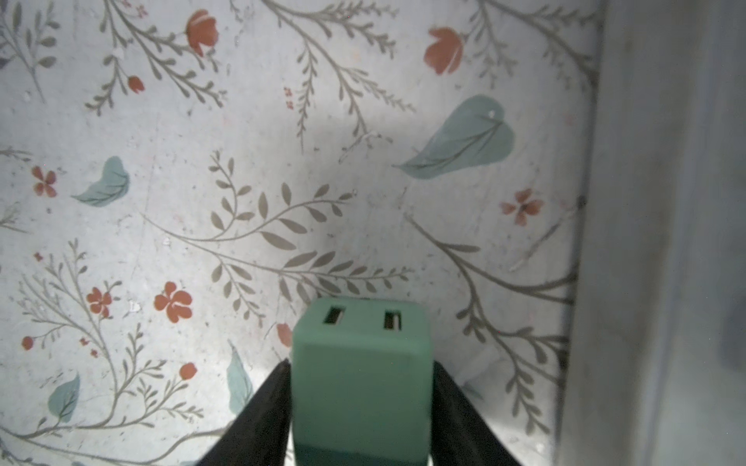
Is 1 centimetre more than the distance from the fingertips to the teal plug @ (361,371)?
no

